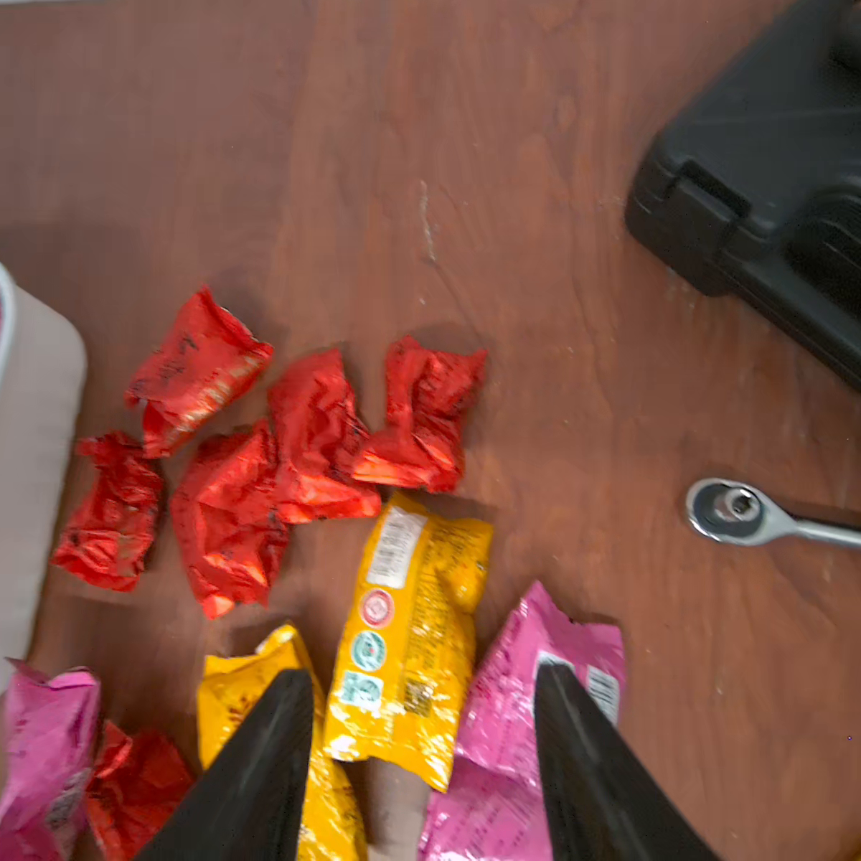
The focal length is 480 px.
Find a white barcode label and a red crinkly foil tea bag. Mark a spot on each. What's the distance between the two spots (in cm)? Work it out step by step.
White barcode label: pixel (404, 524), depth ≈ 23.4 cm
Red crinkly foil tea bag: pixel (208, 363), depth ≈ 25.9 cm
Difference in the image plane ≈ 13.1 cm
Depth difference = 25.9 − 23.4 = 2.5 cm
Distance = √(difference in the image plane² + depth difference²) = √(13.1² + 2.5²) = 13.3 cm
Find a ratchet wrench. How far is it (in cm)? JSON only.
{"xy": [734, 512], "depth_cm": 22.0}
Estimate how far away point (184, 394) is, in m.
0.257
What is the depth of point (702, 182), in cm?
21.2
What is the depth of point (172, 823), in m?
0.062
